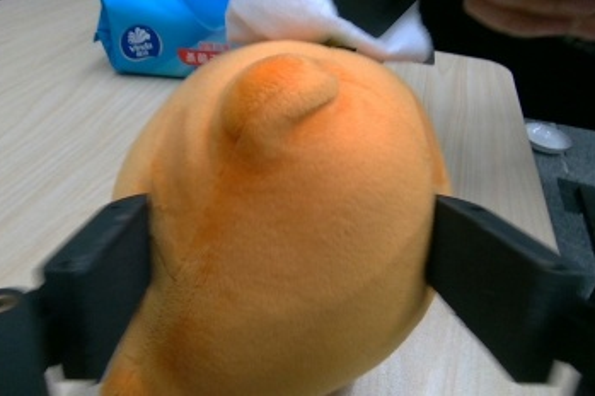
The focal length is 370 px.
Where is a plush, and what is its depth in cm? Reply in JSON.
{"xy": [283, 161], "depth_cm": 7.6}
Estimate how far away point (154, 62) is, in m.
0.313
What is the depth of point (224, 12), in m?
0.289
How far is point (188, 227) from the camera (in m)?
0.081
